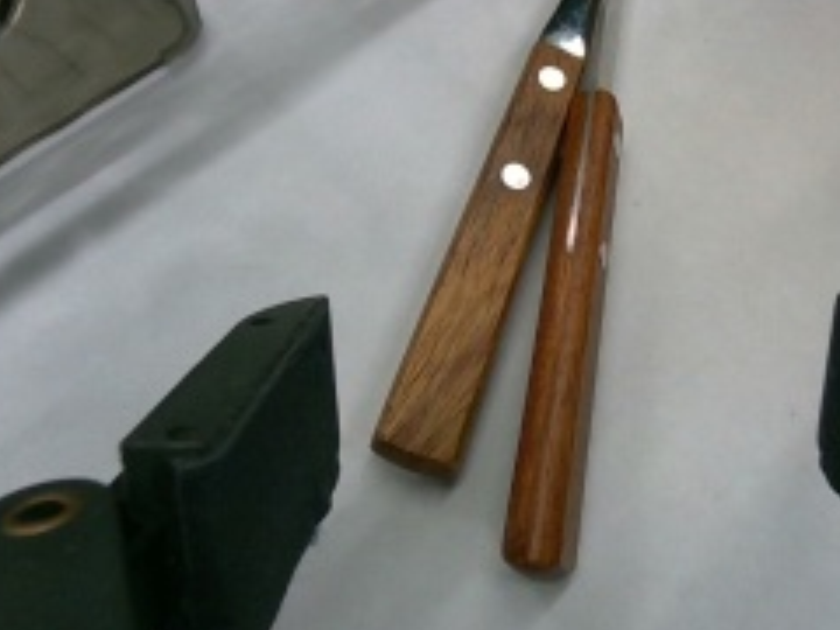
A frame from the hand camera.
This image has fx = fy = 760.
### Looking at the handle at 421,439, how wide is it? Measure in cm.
1.5 centimeters

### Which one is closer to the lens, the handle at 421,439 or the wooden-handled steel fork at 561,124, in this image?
The handle

